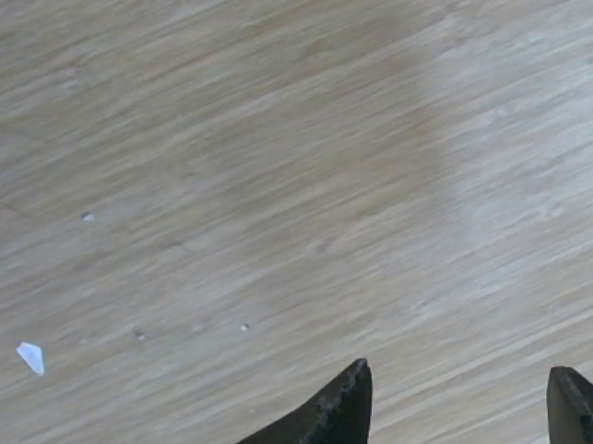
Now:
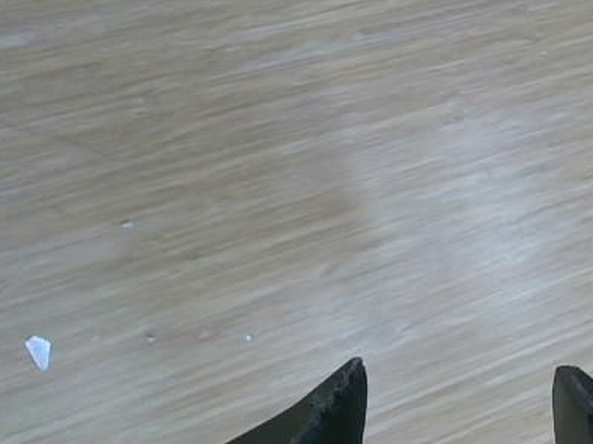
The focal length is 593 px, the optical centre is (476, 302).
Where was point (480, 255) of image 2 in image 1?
[506, 211]
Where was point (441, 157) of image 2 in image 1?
[443, 94]
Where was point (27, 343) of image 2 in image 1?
[19, 350]
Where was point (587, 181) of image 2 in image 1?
out of view
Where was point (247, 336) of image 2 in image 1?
[242, 326]
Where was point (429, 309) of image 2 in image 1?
[448, 280]
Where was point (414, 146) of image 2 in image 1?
[406, 85]
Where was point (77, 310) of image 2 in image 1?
[59, 313]
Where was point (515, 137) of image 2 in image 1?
[539, 56]
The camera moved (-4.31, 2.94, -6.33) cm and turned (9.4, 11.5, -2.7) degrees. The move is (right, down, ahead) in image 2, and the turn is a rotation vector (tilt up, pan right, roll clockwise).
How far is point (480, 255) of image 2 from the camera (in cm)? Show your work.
Same point in image 1: (506, 211)
Lens distortion: small
With the camera's turn undone = (506, 211) rotated by (-9.4, -11.5, 2.7) degrees = (388, 308)
Parallax in x = 388 - 480 = -92 px
Pixels from centre = 388 - 476 = -88 px
Depth = (focal length * move right - pixels from centre * move ahead) / parallax = (593 * (-4.31) - (-88) * (-6.33)) / (-92) = (-2555.83 - 557.04) / (-92) = -3112.87 / (-92) = 33.8 cm
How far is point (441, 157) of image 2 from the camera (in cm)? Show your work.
Same point in image 1: (443, 94)
Lens distortion: small
With the camera's turn undone = (443, 94) rotated by (-9.4, -11.5, 2.7) degrees = (332, 190)
Parallax in x = 332 - 441 = -109 px
Pixels from centre = 332 - 476 = -144 px
Depth = (focal length * move right - pixels from centre * move ahead) / parallax = (593 * (-4.31) - (-144) * (-6.33)) / (-109) = (-2555.83 - 911.52) / (-109) = -3467.35 / (-109) = 31.8 cm
